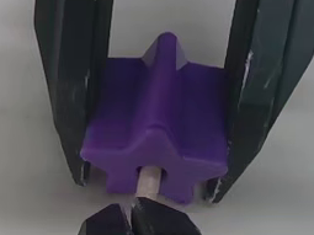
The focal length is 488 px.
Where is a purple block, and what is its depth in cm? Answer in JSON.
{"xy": [159, 131], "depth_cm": 10.5}
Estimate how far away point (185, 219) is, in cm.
8.0
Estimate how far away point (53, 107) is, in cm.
11.5
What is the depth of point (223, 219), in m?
0.124
